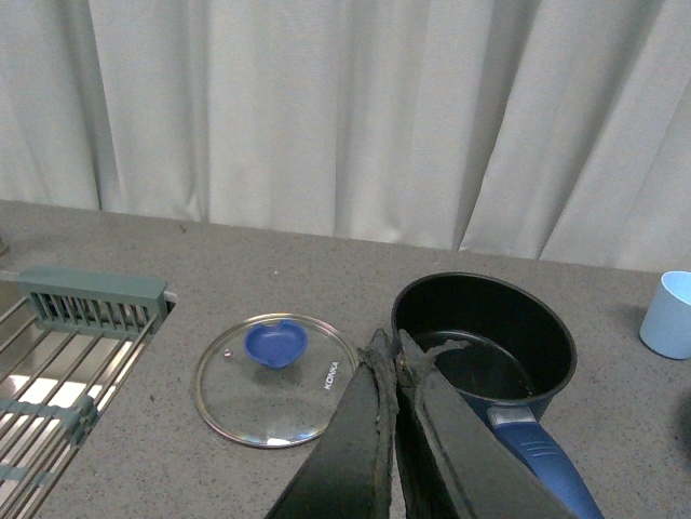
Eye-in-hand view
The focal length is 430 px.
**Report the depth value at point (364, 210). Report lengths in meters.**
0.673 m.

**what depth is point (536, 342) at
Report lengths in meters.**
0.449 m.

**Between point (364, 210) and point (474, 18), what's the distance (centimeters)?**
29.3 cm.

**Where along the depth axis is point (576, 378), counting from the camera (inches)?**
18.9 in.

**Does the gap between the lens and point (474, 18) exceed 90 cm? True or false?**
False.

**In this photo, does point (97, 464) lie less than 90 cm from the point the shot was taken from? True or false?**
True.

